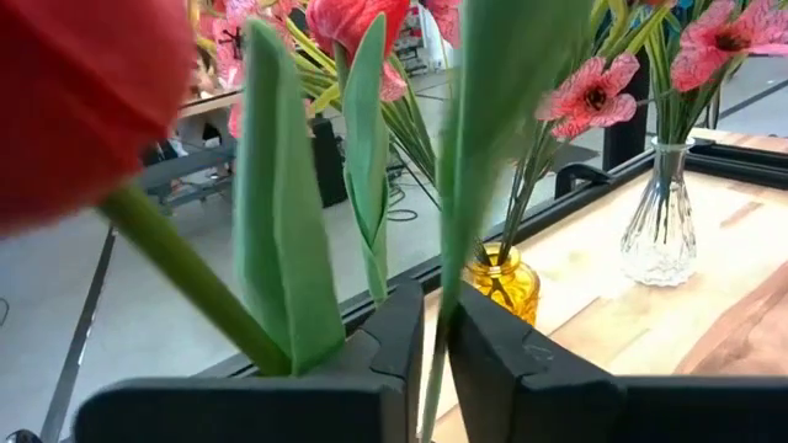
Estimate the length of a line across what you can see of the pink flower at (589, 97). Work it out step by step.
Physical size ≈ 2.2 cm
Edge pixels: (580, 68), (599, 125)
Size in pixels = √((599 − 580)² + (125 − 68)²) = 60 px
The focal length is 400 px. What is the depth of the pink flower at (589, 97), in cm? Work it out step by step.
Depth = focal length × physical size / size in pixels = 400 × 2.2 / 60 = 14.7 cm
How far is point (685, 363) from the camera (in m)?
0.32
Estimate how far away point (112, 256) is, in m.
2.65
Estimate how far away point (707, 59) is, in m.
0.13
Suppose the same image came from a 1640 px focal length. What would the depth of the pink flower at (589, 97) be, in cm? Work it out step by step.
Depth = focal length × physical size / size in pixels = 1640 × 2.2 / 60 = 60.1 cm
